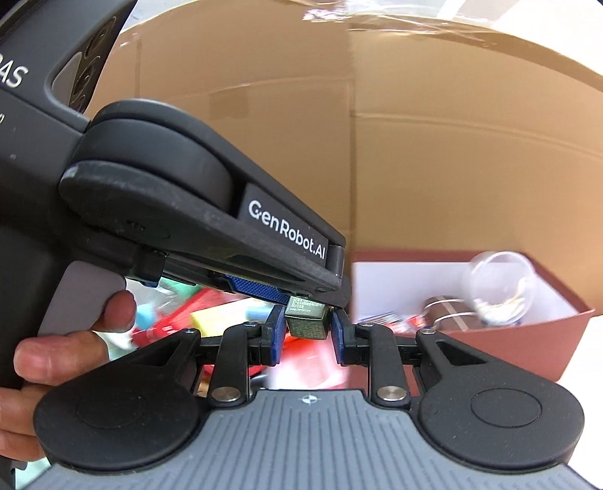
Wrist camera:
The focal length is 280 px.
Is the spot at x=324, y=109 more distant from the camera than 10 centimeters?
1) No
2) Yes
-> 2)
Which is nearer to us in this shot, the spot at x=196, y=69 or the spot at x=358, y=382?
1) the spot at x=196, y=69
2) the spot at x=358, y=382
-> 2)
How far does the spot at x=324, y=109 sit from the spot at x=440, y=46?
1) 36.3 centimeters
2) 19.7 centimeters
-> 2)
camera to the spot at x=541, y=267 distance pls
1) 30.2 centimeters
2) 20.5 centimeters
-> 1)
how far away is the spot at x=510, y=206 from the camera in this shot
1) 21.7 centimeters
2) 33.9 centimeters
-> 2)
